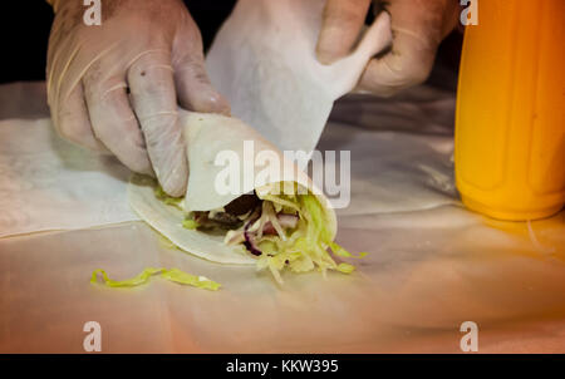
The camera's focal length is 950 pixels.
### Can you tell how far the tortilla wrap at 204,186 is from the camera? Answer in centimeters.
54.1 cm

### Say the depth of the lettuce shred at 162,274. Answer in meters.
0.513 m

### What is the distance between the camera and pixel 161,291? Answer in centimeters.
50.1 cm

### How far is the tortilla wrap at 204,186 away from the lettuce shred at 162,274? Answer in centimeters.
5.9 cm

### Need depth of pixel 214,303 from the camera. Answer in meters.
0.494 m

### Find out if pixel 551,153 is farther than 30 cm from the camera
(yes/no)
yes

